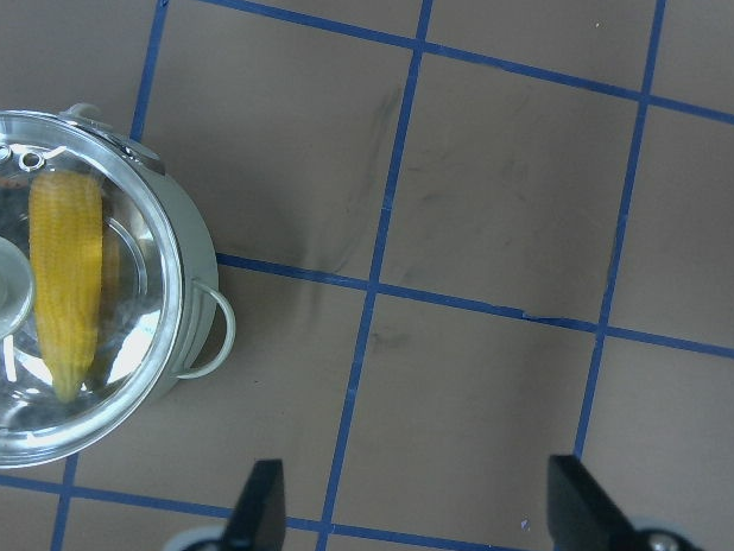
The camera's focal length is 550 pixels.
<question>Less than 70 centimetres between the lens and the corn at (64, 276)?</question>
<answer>Yes.</answer>
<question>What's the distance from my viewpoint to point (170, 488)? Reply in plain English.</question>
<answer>The camera sees point (170, 488) at a depth of 52.2 centimetres.</answer>
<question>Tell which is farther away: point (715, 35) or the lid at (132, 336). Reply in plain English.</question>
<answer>Of the pair point (715, 35) and the lid at (132, 336), the one farther out is point (715, 35).</answer>
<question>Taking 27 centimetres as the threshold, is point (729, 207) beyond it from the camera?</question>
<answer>Yes.</answer>
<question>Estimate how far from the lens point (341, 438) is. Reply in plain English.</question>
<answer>The camera is separated from point (341, 438) by 53.4 centimetres.</answer>
